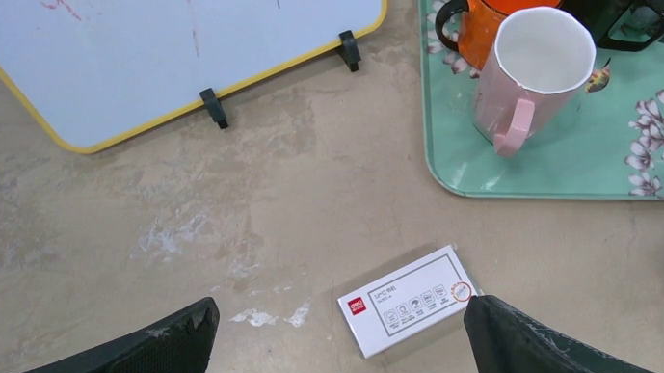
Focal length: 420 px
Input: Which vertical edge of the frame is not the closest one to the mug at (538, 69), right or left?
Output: left
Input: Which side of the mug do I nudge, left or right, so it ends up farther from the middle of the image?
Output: left
